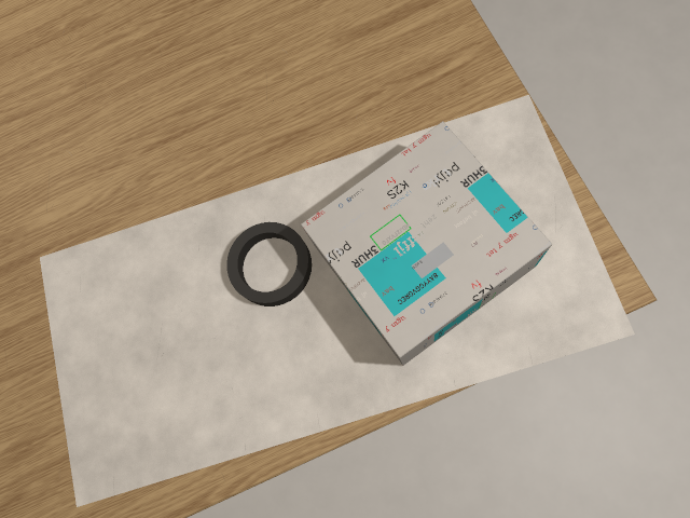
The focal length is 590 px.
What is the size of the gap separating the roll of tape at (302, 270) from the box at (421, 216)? ~0.9 centimeters
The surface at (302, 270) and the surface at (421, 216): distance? ~16.8 centimeters
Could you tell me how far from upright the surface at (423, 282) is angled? ~90°
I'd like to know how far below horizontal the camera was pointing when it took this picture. ~73°
